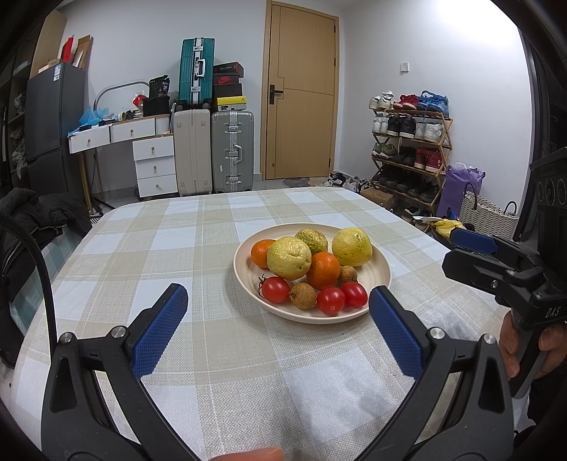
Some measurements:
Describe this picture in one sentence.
A black gripper with blue pads reaches over a table with a checked cloth, where a shallow round dish holds potatoes, tomatoes and orange fruit, in a room with suitcases, a door and a shoe rack behind.

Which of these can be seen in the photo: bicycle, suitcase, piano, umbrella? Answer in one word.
Suitcase

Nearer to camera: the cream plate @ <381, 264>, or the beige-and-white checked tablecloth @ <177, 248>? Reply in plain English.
The cream plate.

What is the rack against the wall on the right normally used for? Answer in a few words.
Storing shoes

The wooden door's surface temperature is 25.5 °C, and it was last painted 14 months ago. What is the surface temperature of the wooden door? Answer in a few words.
25.5 °C

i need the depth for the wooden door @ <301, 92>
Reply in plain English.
8.0 ft from the camera.

